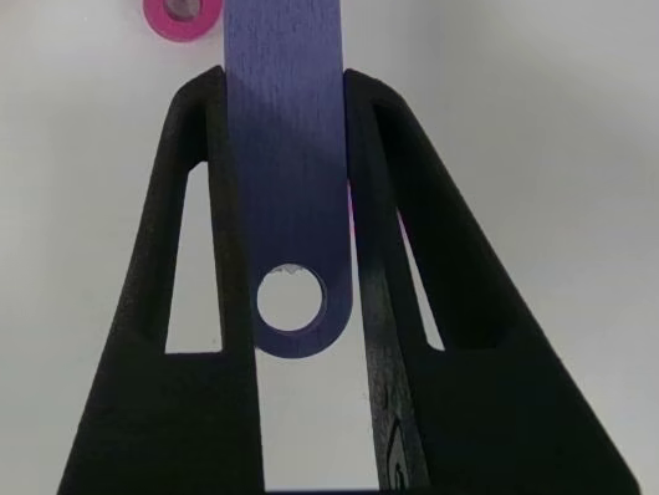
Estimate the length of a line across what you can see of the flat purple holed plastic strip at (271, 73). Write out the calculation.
True size ≈ 1.7 cm
Opposite edges: (225, 76), (343, 70)
Size in pixels = √((343 - 225)² + (76 - 70)²) = 118 px
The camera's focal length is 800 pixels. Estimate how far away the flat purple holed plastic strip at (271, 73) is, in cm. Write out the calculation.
Depth = focal length × true size / size in pixels = 800 × 1.7 / 118 = 11.5 cm
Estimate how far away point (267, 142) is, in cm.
11.7
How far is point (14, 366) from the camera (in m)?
0.183
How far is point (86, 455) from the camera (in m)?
0.070
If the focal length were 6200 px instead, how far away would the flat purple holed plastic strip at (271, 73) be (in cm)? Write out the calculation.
Depth = focal length × true size / size in pixels = 6200 × 1.7 / 118 = 89.3 cm
